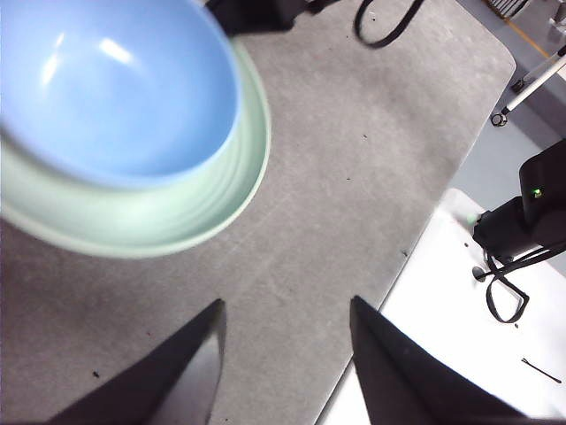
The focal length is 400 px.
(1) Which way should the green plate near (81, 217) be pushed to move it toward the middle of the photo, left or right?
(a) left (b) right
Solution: b
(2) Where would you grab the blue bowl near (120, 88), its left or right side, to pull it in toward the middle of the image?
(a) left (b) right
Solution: b
